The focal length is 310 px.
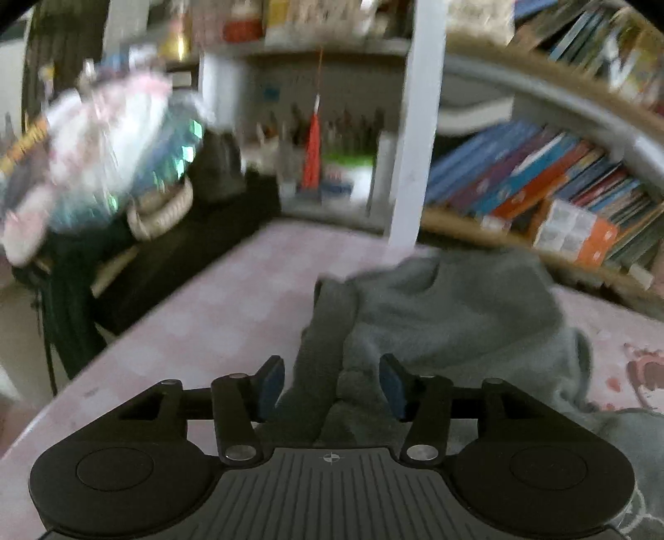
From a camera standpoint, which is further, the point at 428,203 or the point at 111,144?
the point at 428,203

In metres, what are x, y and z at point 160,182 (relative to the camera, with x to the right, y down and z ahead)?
(-0.195, -0.118, 0.297)

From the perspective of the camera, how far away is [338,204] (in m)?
0.513

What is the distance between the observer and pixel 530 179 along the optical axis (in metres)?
0.410

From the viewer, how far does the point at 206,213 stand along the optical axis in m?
0.366

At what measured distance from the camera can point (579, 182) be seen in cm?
37.9

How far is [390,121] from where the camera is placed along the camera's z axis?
59.8 cm

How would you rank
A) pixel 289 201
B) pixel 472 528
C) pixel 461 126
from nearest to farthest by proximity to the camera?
pixel 472 528 < pixel 461 126 < pixel 289 201

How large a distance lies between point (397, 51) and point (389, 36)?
3.0 centimetres

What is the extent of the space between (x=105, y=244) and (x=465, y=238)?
519 millimetres

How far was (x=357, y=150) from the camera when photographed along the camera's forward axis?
1.877ft

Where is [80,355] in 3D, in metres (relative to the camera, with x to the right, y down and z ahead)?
(-0.283, 0.077, 0.256)

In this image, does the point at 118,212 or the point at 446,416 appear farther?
the point at 118,212

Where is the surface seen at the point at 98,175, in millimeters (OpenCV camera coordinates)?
(-254, -121, 250)

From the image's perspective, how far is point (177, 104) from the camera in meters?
0.341

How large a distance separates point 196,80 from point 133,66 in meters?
0.218

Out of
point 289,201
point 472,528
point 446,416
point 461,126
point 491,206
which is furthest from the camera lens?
point 289,201

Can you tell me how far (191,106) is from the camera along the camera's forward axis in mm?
351

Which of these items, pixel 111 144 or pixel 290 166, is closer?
pixel 111 144

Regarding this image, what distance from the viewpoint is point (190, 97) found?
1.170ft

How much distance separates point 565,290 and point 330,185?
42.4 cm

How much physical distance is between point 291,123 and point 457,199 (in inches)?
15.00

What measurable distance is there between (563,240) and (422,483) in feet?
1.623
